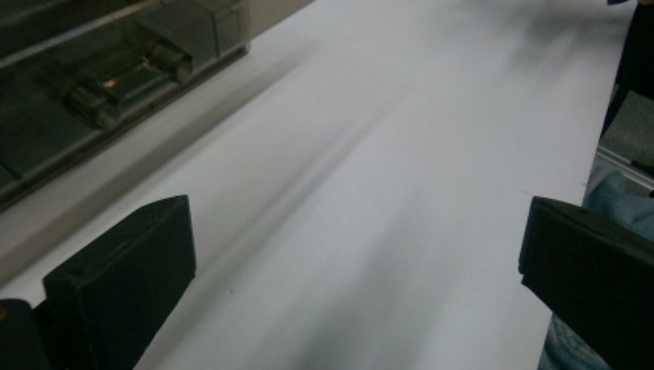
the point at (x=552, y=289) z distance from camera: 77 mm
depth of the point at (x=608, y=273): 65 mm
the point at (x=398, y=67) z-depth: 257 mm
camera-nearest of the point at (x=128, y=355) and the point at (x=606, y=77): the point at (x=128, y=355)
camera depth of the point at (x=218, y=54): 122 mm
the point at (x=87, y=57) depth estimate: 83 mm
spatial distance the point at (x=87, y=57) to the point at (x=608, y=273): 127 mm
